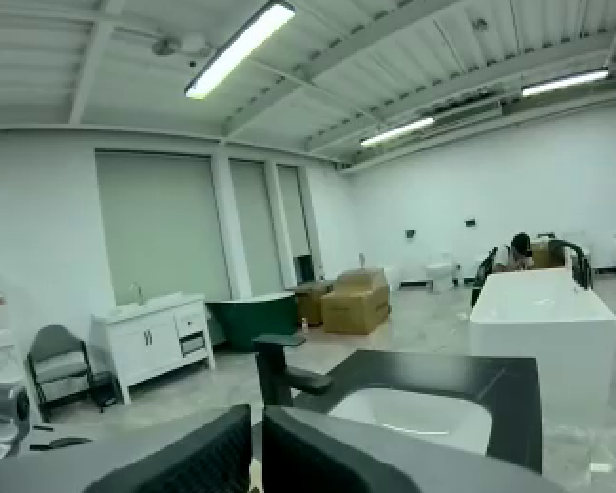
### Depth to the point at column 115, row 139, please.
Close to 285.9 centimeters.

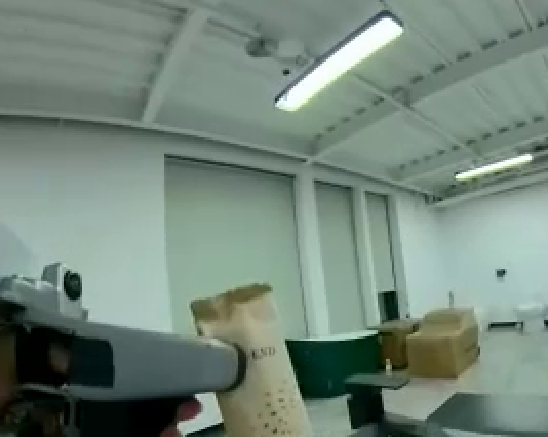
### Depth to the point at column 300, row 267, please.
Close to 408.6 centimeters.

